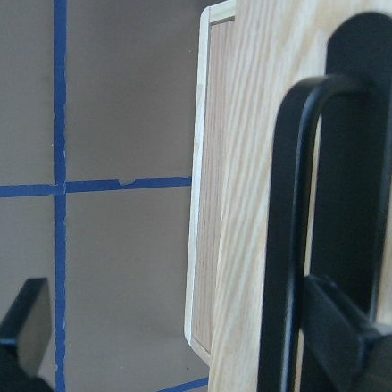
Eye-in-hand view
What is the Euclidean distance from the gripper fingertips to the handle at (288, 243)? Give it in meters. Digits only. 0.047
